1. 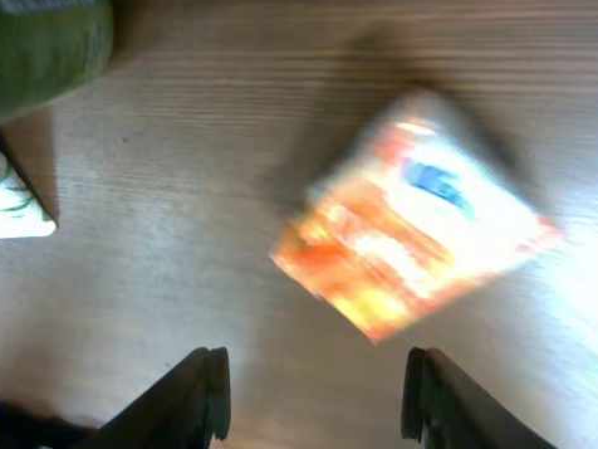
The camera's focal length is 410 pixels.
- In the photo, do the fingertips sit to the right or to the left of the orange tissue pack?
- Left.
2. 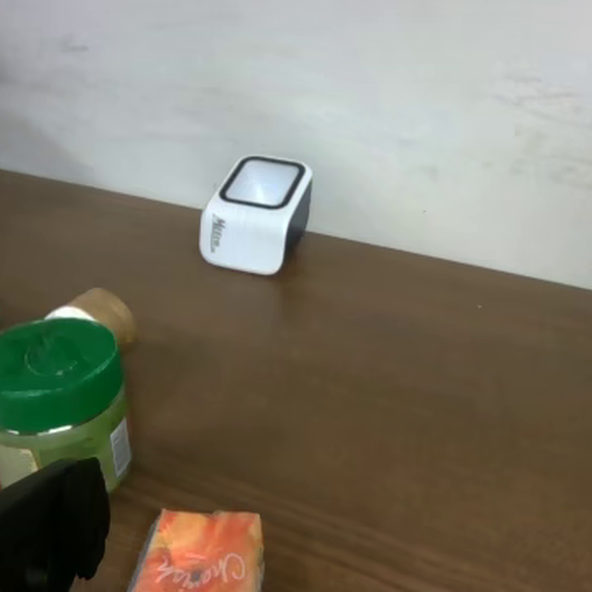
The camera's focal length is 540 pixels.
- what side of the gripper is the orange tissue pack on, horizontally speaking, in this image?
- Left.
